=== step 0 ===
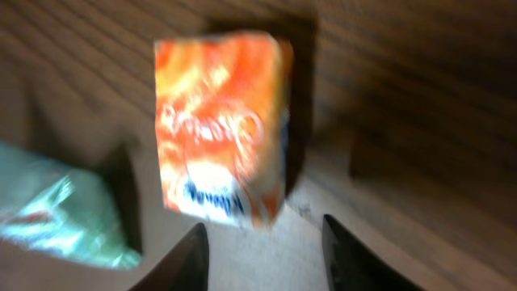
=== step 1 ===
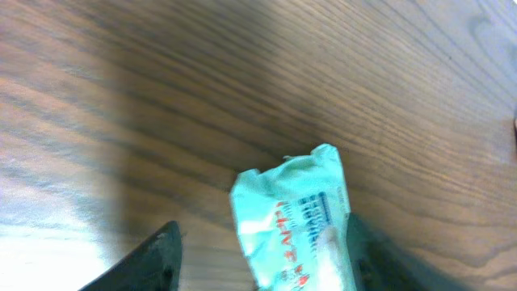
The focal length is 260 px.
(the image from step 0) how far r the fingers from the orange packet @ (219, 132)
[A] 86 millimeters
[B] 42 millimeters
B
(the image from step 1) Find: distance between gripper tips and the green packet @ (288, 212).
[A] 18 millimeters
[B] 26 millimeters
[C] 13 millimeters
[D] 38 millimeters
D
